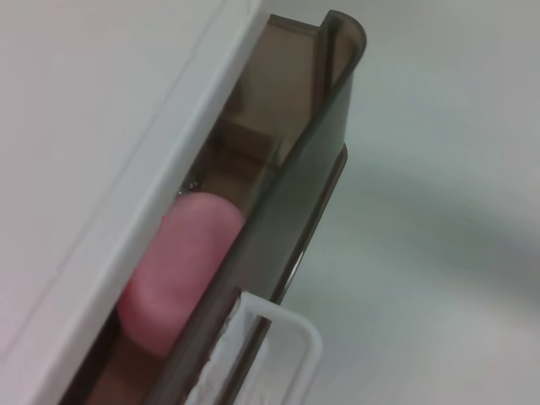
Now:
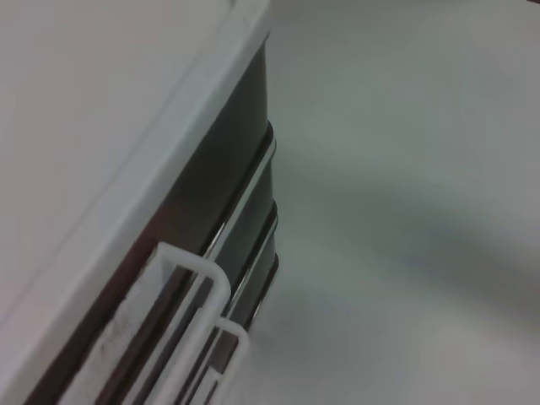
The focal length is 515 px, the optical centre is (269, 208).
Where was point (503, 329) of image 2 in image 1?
[528, 316]
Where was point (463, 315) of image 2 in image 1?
[487, 304]
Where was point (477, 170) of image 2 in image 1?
[496, 152]
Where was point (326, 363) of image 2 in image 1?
[347, 357]
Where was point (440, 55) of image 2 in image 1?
[452, 33]
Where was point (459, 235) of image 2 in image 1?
[479, 221]
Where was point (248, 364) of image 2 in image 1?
[267, 361]
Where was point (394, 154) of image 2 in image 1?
[408, 139]
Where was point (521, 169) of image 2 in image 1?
out of view
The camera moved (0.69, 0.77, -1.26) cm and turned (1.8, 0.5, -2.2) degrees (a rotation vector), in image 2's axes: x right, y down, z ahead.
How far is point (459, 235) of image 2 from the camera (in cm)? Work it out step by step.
In image 1: (479, 221)
Lens distortion: small
With the camera's turn undone = (479, 221) rotated by (-1.8, -0.5, 2.2) degrees = (473, 245)
Shift in x = 473 − 459 = 14 px
Pixels from centre = 473 − 269 = 204 px
Depth = (focal length × move right − pixels from centre × move ahead) / shift = (515 × 0.69 − 204 × (-1.26)) / 14 = (355.35 − (-257.04)) / 14 = 612.39 / 14 = 43.7 cm
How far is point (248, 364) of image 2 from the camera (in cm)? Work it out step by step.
In image 1: (267, 361)
Lens distortion: small
With the camera's turn undone = (267, 361) rotated by (-1.8, -0.5, 2.2) degrees = (256, 379)
Shift in y = 379 − 364 = 15 px
Pixels from centre = 379 − 208 = 171 px
Depth = (focal length × move down − pixels from centre × move ahead) / shift = (515 × 0.77 − 171 × (-1.26)) / 15 = (396.55 − (-215.46)) / 15 = 612.01 / 15 = 40.8 cm
